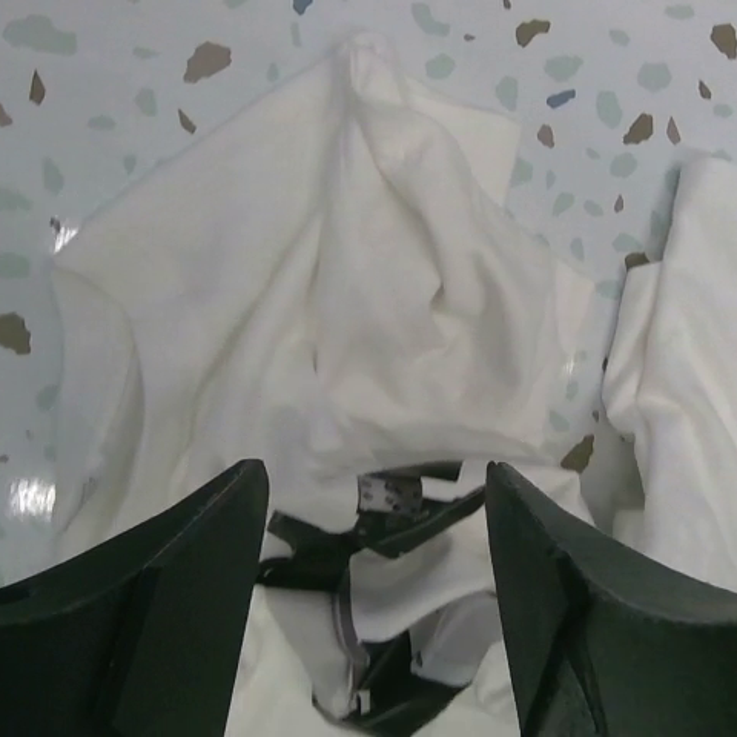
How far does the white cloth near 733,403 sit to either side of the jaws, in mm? 178 mm right
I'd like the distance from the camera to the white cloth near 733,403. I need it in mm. approximately 309 mm
